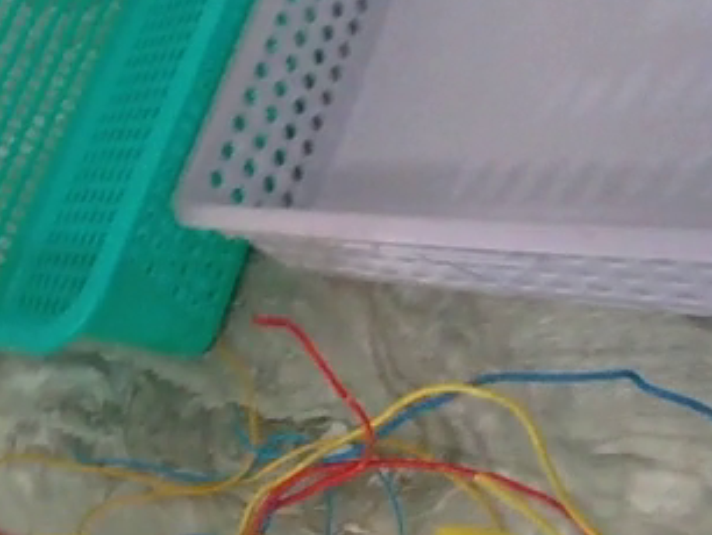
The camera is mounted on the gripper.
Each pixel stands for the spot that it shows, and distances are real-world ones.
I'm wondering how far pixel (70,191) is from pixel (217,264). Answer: 19.1 centimetres.
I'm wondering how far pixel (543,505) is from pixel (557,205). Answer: 12.2 centimetres.
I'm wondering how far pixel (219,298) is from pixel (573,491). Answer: 19.5 centimetres.
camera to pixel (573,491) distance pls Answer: 33.4 centimetres.
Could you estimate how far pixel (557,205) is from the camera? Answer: 38.7 centimetres.
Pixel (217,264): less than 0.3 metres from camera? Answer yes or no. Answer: No.
